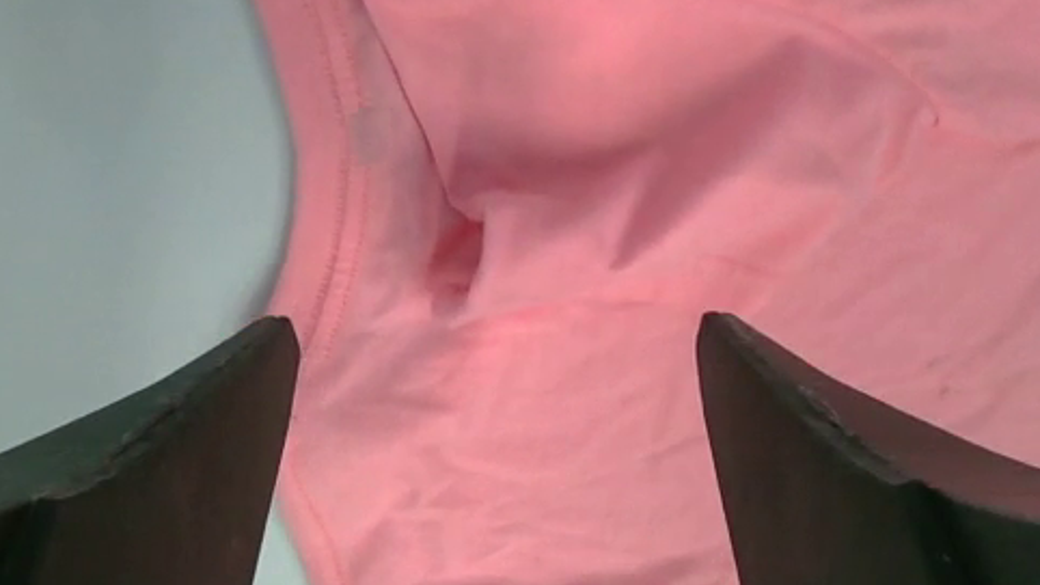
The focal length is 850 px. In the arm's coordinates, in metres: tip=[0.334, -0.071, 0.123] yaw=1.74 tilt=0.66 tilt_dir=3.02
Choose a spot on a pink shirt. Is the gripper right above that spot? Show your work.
Pink shirt: pixel (652, 39)
Going straight down, the gripper lands at: (415, 199)
Offset right in the image: about 0.075 m
Offset up in the image: about 0.047 m
Image right, in the arm's axes = (cos(yaw), sin(yaw)) = (cos(1.74), sin(1.74)) = (-0.168, 0.986)
Image up, in the arm's axes = (-sin(yaw), cos(yaw)) = (-0.986, -0.168)
Move = offset right * image right + offset up * image up = 0.075 * (-0.168, 0.986) + 0.047 * (-0.986, -0.168) = (-0.059, 0.066) m
Goal = tip + move = (0.334, -0.071) + (-0.059, 0.066) = (0.275, -0.005) m
Distance to move = sqrt((-0.059)^2 + 0.066^2) = 0.089 m
Lined up (within 0.02 m)? 0.089 >= 0.02, so no
